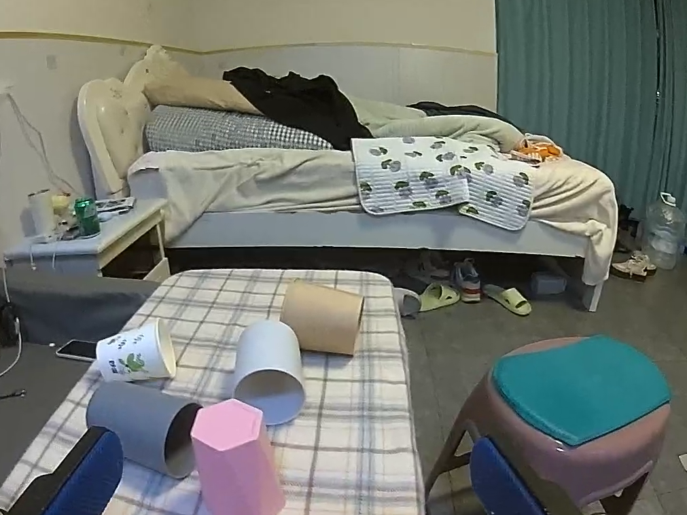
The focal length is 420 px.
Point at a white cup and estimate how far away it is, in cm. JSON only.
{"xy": [268, 370], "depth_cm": 37.8}
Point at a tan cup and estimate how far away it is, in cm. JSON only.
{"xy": [322, 317], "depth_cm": 47.2}
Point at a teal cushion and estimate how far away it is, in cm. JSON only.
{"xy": [562, 433], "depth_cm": 41.3}
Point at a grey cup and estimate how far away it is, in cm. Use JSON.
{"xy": [141, 427], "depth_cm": 32.4}
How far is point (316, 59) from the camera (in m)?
2.47
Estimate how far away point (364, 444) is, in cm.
37.8
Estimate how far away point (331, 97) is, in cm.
157.5
